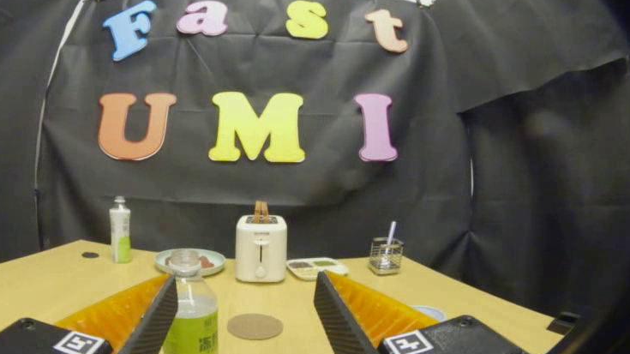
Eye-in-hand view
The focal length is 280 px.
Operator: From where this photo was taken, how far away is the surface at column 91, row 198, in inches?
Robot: 28.9
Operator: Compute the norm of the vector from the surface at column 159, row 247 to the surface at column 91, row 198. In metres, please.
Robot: 0.326
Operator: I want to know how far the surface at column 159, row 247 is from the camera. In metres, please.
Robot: 0.804
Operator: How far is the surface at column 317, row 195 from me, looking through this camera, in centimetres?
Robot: 96.5
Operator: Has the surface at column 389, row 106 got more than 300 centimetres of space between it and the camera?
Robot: no
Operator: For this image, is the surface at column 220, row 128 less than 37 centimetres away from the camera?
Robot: no
